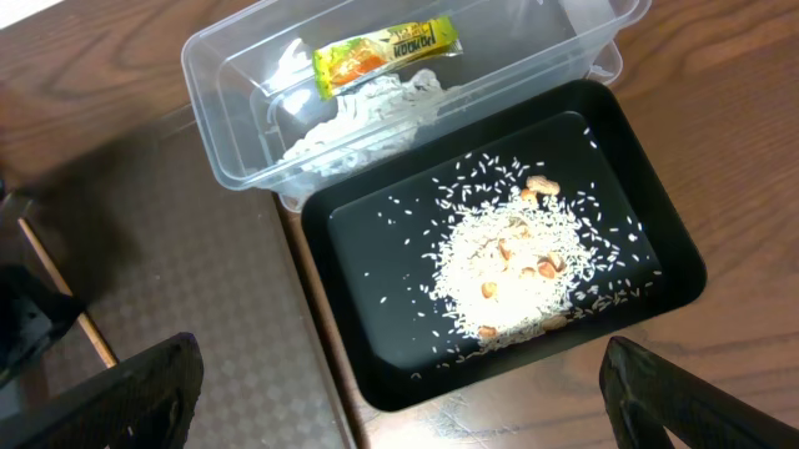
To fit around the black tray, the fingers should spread 275 mm.
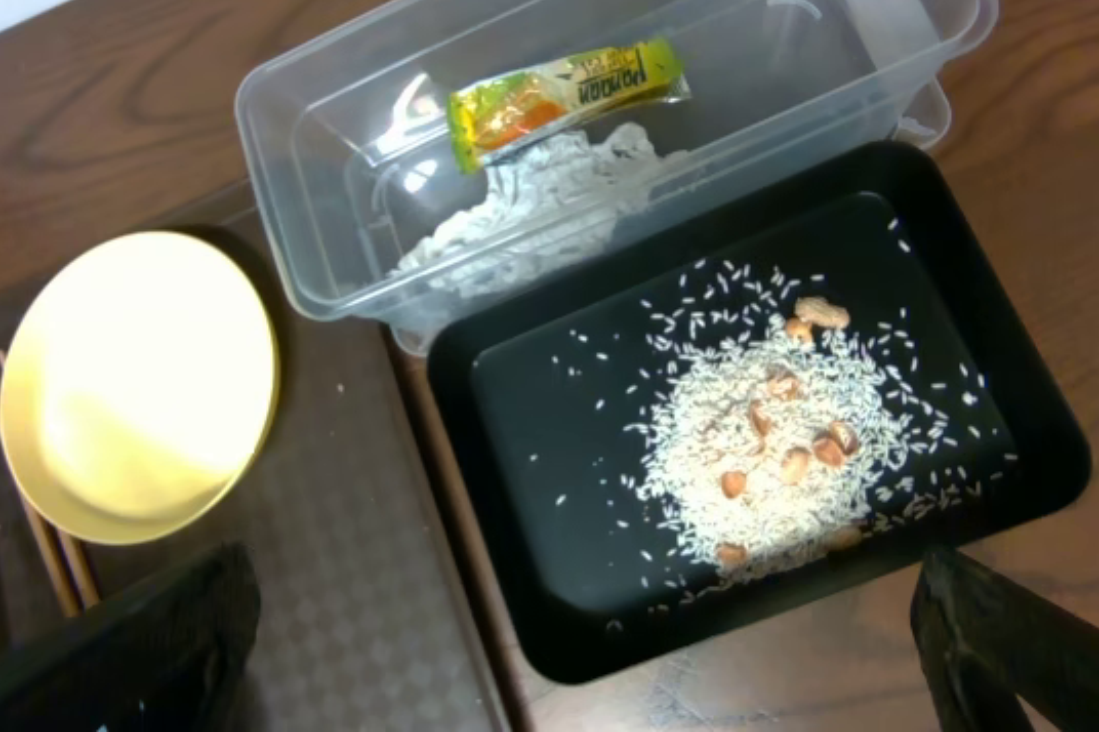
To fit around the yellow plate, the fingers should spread 185 mm.
